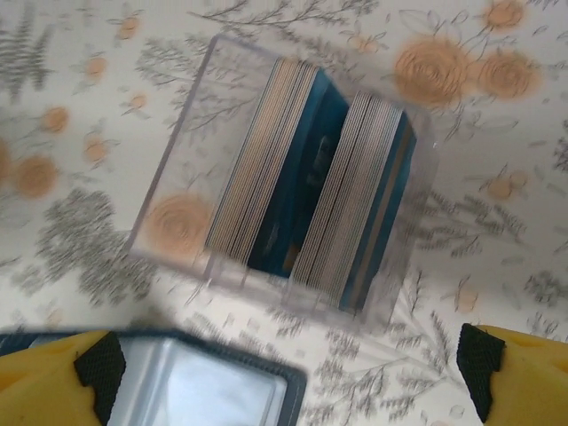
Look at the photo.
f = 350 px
Do we move right or left to line up with the holder at pixel (209, 390)? left
If the end effector should aim straight at the cards at pixel (267, 173), what in-plane move is needed? left by 0.8 centimetres / up by 2.9 centimetres
Tell me the along-axis distance from the gripper's tips to the cards at pixel (267, 173). 5.8 centimetres
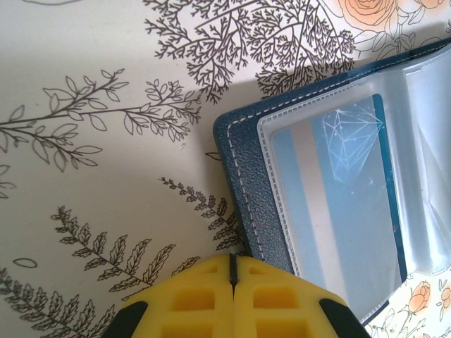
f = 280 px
Do we move right or left to line up with the blue credit card at pixel (345, 204)? right
Tell me the along-axis distance from the gripper's tips to the blue credit card at pixel (345, 204). 1.5 centimetres
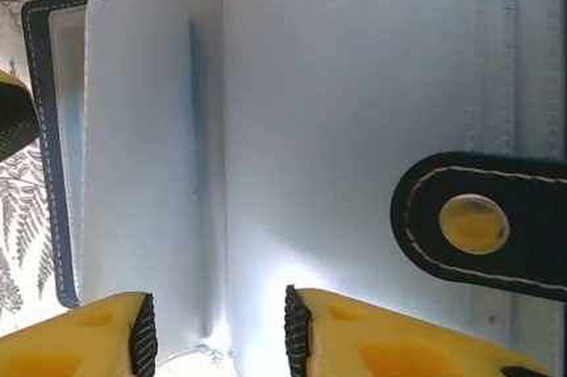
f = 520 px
Do we move right or left to line up with the sleeves at pixel (147, 145)? left
Tell me the along-axis distance from the gripper's tips to the sleeves at pixel (147, 145). 3.7 centimetres
